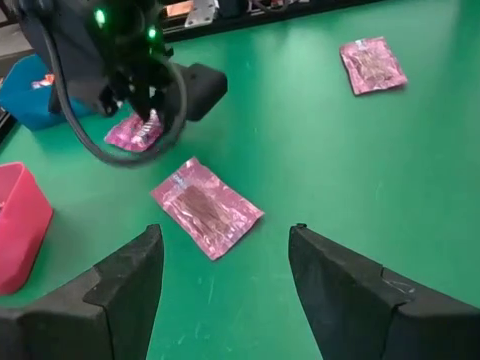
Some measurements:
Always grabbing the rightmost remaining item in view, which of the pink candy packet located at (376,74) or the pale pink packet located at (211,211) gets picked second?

the pale pink packet

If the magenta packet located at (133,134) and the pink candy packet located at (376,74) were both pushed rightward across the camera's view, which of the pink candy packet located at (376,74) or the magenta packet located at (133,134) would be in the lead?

the pink candy packet

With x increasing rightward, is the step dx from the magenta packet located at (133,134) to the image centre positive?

yes

